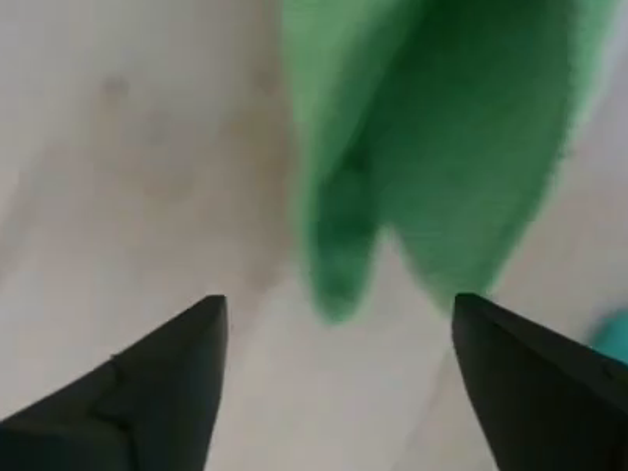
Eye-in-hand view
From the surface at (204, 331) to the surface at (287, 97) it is 4.7 in.
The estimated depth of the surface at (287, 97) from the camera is 7.3 in.
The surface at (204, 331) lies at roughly 3.4 in from the camera.
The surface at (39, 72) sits 6.2 in from the camera.
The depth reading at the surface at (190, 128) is 6.9 in.
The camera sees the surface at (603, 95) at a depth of 9.0 in.
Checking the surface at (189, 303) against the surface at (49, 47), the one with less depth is the surface at (49, 47).
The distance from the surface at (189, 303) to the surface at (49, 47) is 3.9 in.
